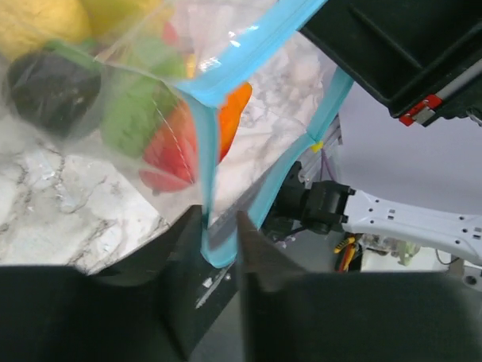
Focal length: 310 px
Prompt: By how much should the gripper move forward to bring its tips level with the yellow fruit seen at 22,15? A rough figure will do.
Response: 15 centimeters.

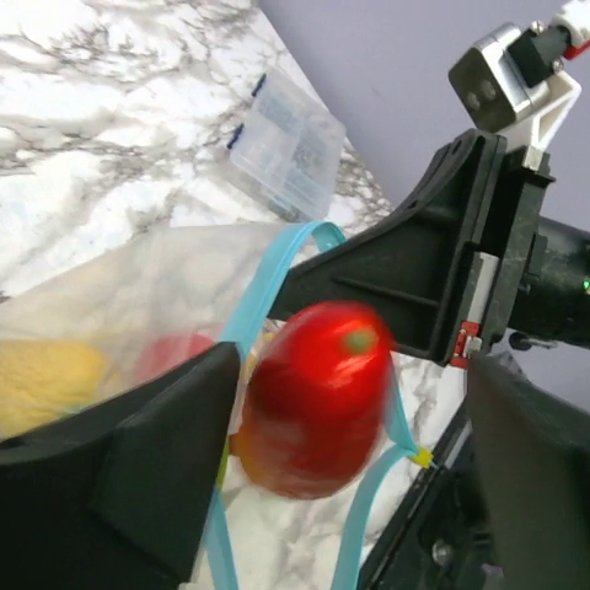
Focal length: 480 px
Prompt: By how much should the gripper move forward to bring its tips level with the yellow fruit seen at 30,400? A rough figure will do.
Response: 7 centimeters.

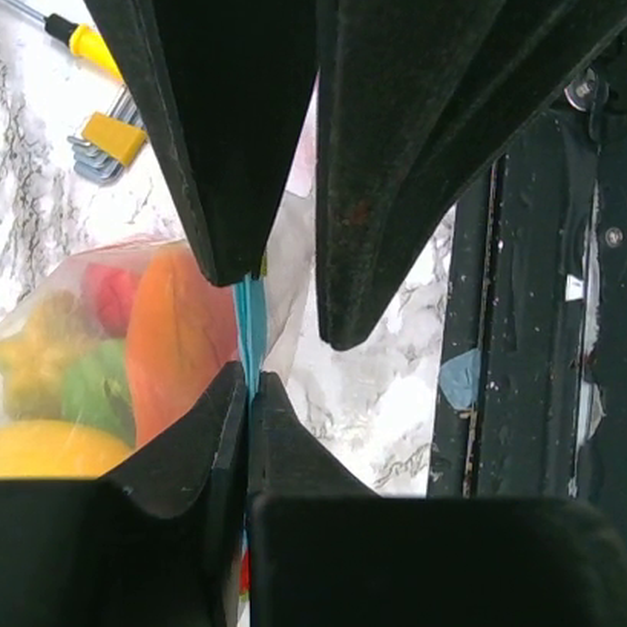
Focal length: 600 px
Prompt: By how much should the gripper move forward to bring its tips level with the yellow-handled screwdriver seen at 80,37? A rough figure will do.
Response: 26 centimeters.

